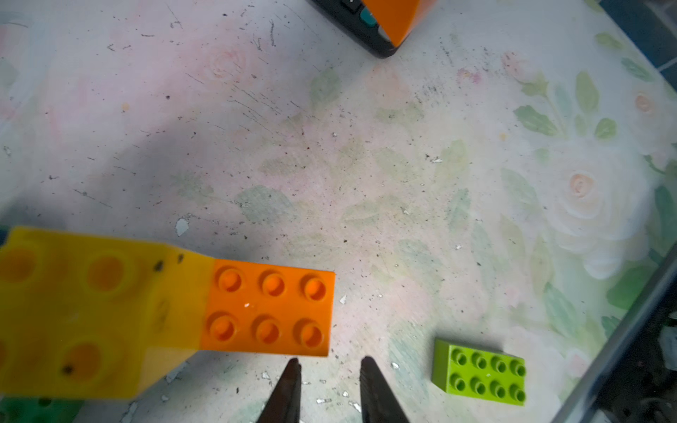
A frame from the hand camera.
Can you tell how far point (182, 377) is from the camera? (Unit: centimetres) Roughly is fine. 16 centimetres.
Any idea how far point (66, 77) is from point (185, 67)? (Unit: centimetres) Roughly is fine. 9 centimetres.
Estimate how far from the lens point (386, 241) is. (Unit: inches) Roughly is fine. 8 inches.
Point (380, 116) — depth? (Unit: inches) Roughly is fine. 9 inches.
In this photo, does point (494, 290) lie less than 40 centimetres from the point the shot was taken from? Yes.
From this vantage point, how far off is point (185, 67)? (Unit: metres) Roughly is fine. 0.20 metres.
